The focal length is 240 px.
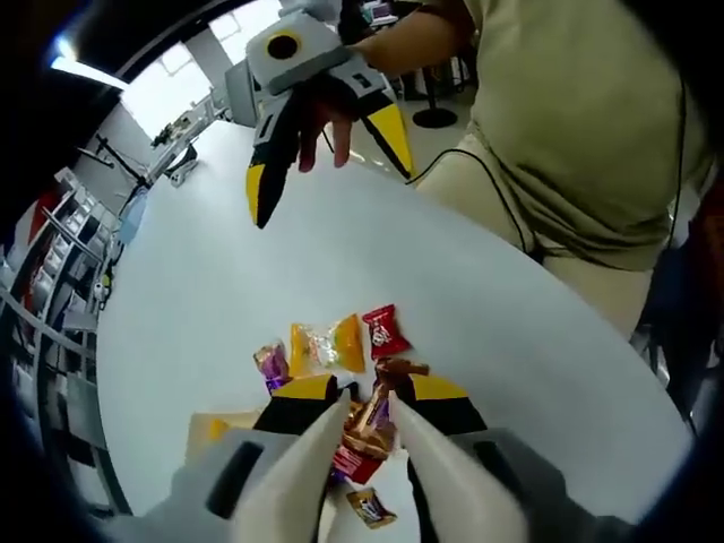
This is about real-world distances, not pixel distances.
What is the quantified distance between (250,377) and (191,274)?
0.809 feet

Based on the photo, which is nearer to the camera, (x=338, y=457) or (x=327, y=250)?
(x=338, y=457)

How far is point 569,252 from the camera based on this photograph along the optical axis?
0.247 m

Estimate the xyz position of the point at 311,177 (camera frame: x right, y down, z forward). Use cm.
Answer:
(-8.6, -14.7, 34.6)

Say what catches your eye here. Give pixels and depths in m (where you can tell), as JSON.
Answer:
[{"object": "white round table", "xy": [226, 283], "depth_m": 0.296}, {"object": "tan shirt", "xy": [588, 125]}, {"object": "brown wrapped snack", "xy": [368, 429], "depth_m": 0.153}]

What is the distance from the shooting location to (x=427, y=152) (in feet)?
4.589

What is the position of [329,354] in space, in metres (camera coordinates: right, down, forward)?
(-0.031, 0.071, 0.193)

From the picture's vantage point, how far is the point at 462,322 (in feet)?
0.616

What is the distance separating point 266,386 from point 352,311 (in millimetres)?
114

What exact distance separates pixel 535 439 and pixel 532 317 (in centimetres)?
10.8

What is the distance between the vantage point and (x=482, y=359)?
0.169 metres

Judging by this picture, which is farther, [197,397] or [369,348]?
[197,397]

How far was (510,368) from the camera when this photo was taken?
0.157 meters

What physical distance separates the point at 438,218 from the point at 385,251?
68 millimetres

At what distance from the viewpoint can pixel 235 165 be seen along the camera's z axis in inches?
19.35

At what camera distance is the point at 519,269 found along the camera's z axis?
0.625 ft

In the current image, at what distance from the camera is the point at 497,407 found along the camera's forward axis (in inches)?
5.74

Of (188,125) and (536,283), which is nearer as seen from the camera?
(536,283)
